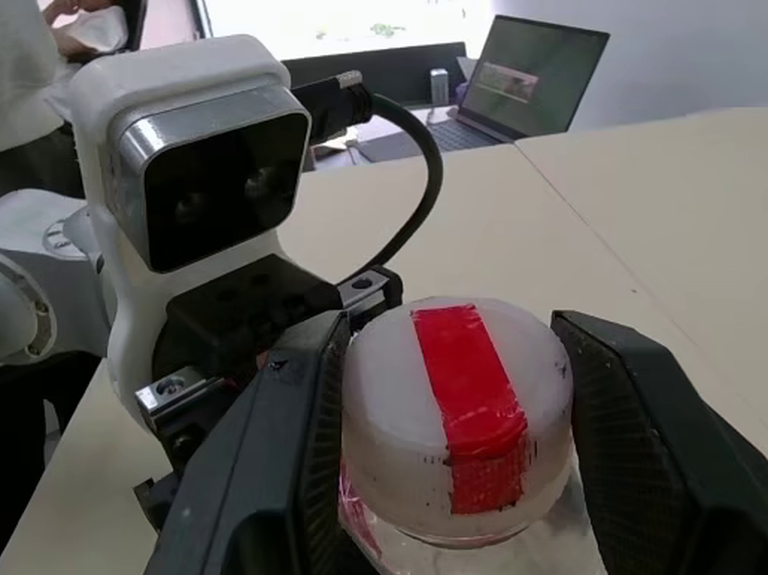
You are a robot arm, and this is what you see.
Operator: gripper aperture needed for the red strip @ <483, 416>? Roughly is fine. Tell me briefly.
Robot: A gripper closing on the red strip @ <483, 416> needs an opening of about 1 cm.
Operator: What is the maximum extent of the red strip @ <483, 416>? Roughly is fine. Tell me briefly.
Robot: In real life, the red strip @ <483, 416> is about 3 cm long.
